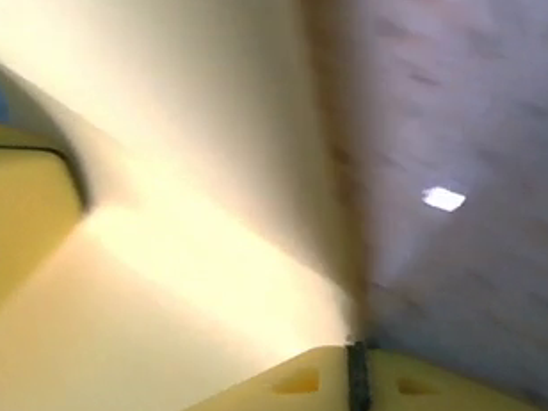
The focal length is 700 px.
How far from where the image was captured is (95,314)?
0.478 ft

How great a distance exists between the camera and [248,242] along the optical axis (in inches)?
4.04

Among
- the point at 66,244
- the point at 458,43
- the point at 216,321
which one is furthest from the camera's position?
the point at 66,244

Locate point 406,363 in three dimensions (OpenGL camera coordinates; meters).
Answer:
(0.016, -0.019, -0.086)

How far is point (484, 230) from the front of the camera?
72 millimetres

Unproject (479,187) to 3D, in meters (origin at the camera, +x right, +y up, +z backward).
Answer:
(0.021, 0.002, -0.071)

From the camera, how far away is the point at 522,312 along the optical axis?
73mm

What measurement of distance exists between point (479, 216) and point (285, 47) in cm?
3.0

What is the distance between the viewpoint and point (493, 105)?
0.07 m

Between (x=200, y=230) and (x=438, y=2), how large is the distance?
5.8cm

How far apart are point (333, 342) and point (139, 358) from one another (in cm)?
5.2

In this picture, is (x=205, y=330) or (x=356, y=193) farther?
(x=205, y=330)

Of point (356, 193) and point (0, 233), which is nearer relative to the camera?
point (356, 193)

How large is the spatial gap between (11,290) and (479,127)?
9.2cm

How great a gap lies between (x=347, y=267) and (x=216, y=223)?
2.5 centimetres

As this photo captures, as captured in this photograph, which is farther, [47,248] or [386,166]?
[47,248]

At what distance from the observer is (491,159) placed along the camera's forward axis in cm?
6.8

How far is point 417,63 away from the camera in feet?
0.23

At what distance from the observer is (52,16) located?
0.325 feet

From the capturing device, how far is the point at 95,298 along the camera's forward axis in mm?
145

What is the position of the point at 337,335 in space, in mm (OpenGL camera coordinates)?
(9, -17, -96)

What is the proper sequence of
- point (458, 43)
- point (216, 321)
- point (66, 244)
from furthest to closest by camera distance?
point (66, 244) → point (216, 321) → point (458, 43)
